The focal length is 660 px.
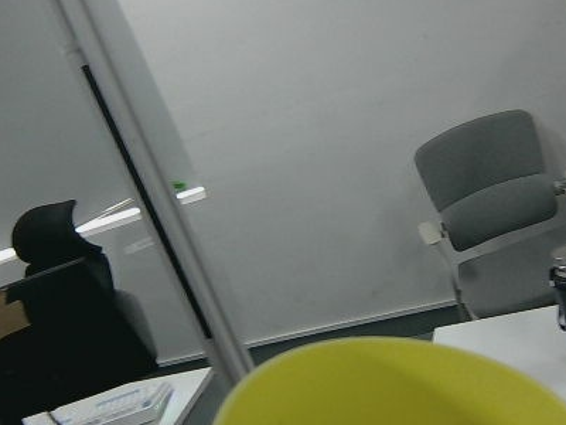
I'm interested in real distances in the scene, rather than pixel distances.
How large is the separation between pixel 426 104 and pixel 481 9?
1.264ft

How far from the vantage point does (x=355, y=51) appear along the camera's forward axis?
2.35m

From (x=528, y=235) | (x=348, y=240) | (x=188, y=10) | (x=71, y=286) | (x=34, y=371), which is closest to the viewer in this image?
(x=71, y=286)

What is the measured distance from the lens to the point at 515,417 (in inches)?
7.78

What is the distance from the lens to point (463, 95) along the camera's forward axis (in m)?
2.31

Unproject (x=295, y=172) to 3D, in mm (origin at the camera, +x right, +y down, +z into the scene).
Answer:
(49, -161, 2617)

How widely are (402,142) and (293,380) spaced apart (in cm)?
231.3

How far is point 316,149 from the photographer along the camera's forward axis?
255.3cm

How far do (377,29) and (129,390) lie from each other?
1453 millimetres

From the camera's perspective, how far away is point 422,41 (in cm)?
227.4

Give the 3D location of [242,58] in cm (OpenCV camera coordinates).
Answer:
(-15.2, -58.1, 247.7)

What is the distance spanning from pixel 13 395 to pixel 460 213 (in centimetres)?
148.8

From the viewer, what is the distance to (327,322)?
286.9cm

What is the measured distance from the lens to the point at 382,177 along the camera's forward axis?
252.7 centimetres

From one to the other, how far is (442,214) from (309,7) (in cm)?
88.2

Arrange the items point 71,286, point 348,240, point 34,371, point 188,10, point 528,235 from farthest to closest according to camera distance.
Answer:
point 348,240 → point 188,10 → point 528,235 → point 34,371 → point 71,286

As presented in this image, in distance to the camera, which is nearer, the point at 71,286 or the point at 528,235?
the point at 71,286

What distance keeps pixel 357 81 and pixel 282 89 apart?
0.29 m

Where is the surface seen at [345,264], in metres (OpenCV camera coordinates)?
(0.262, 0.214, 2.727)

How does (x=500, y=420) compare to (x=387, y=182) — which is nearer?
(x=500, y=420)

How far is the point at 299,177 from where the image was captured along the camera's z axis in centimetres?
262.2

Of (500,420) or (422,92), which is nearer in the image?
(500,420)

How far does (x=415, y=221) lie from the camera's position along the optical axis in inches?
101.01
